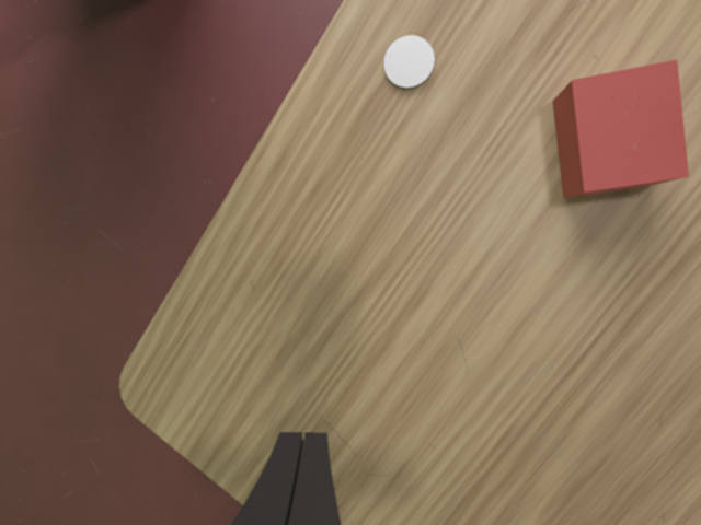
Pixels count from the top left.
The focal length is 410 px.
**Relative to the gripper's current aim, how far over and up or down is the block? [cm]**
9.2 cm right and 7.2 cm up.

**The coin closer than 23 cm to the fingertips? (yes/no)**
Yes.

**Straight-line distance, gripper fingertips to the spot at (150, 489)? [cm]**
About 12.8 cm.

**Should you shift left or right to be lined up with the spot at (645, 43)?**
Right.

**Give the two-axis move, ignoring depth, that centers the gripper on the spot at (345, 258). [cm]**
0.9 cm right and 2.3 cm up.

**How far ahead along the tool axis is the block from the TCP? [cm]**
About 5.1 cm.

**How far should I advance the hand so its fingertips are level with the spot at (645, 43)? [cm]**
About 7.6 cm.

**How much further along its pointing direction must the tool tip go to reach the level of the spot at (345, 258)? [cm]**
About 7.3 cm.

